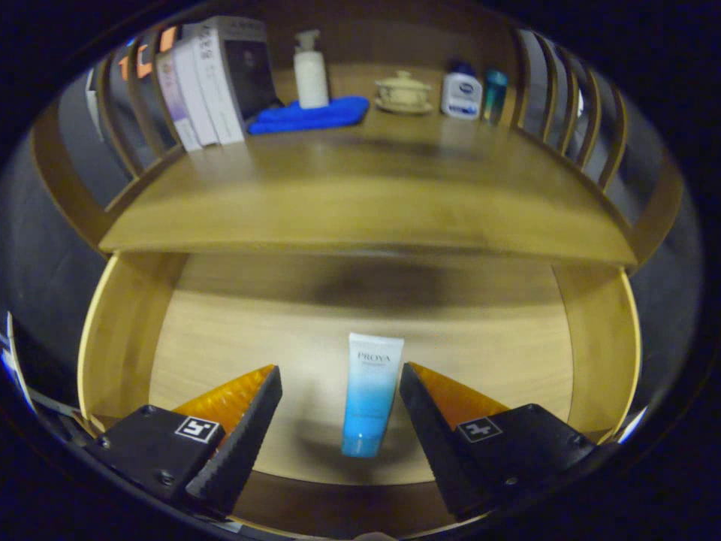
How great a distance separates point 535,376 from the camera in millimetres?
165

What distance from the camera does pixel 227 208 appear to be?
0.463 ft

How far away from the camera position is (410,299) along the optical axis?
0.229 m

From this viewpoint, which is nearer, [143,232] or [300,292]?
[143,232]

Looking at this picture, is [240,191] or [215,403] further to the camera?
[240,191]

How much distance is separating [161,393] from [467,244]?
1.074 ft

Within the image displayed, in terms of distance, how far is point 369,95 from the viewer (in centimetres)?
29.6

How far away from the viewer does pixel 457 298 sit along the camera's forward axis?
227 millimetres

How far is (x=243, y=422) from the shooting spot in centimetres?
7.1

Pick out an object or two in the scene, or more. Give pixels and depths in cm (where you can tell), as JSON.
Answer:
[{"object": "pulled-out drawer", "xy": [117, 338]}, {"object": "white-and-blue tube", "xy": [370, 392]}, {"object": "smooth wooden bench", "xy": [384, 203], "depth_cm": 13.9}]

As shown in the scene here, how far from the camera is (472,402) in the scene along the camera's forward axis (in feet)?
0.281

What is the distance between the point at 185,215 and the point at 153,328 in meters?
0.175

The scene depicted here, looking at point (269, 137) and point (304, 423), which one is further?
point (269, 137)

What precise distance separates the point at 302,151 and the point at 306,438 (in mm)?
292

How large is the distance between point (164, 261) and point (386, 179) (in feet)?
0.868

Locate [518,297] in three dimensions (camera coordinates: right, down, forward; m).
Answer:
(0.175, 0.032, 0.223)

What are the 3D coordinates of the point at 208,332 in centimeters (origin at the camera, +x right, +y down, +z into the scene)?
(-15.9, 7.5, 21.0)

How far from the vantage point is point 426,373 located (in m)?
0.121
